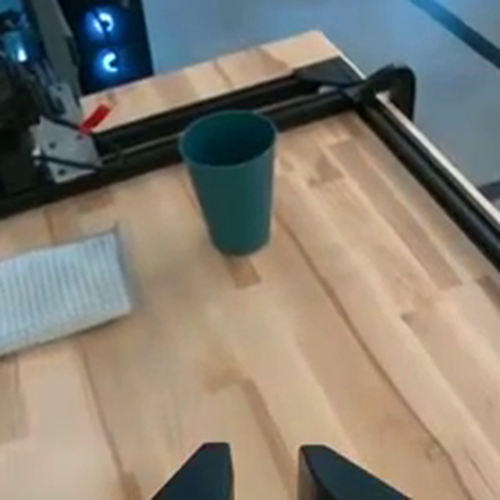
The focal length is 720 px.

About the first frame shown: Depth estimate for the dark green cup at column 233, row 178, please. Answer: 58.1 cm
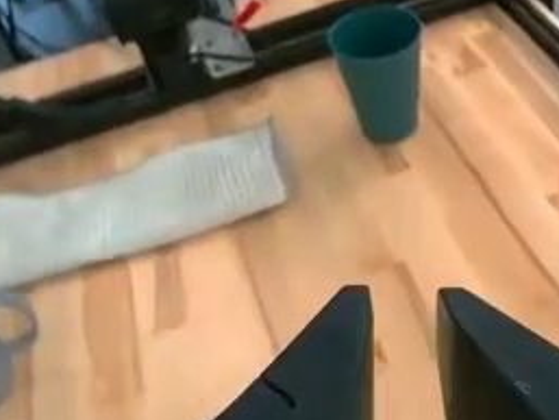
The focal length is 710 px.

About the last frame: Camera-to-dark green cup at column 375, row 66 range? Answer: 59.7 cm
